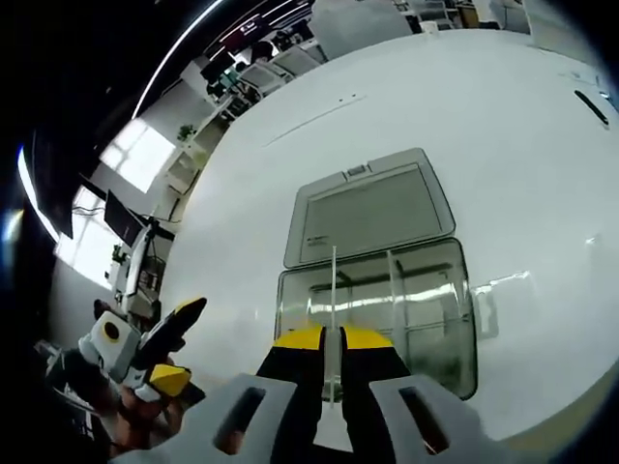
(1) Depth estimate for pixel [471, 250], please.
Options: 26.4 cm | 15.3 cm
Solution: 15.3 cm
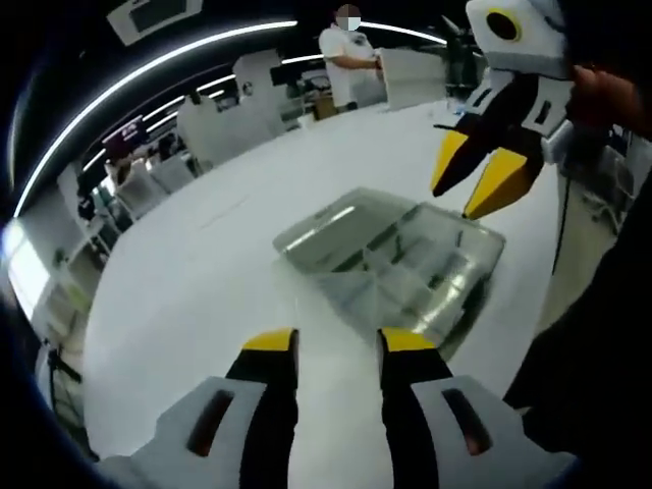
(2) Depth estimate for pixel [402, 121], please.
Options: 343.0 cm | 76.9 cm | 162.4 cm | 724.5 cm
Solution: 76.9 cm
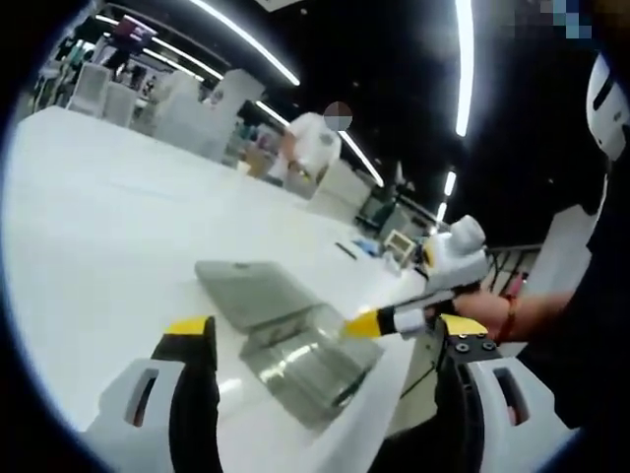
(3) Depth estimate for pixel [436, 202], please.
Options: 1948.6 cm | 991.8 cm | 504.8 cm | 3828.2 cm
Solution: 504.8 cm
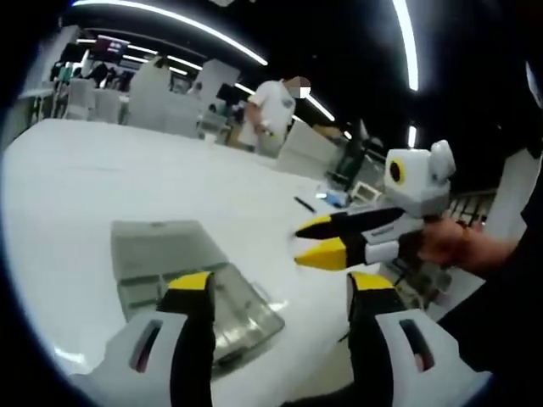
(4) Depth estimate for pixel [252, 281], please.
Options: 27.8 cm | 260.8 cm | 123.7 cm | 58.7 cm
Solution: 27.8 cm
